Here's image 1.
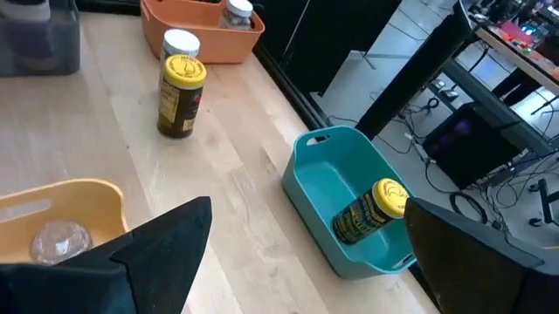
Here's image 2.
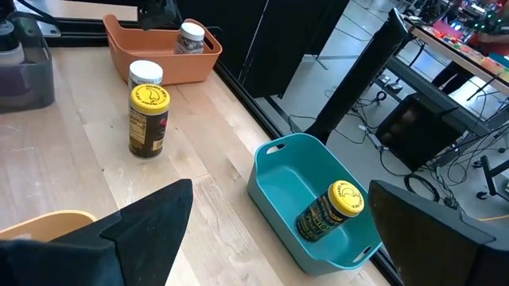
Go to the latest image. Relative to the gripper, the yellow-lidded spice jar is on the left.
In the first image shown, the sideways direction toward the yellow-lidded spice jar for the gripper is left.
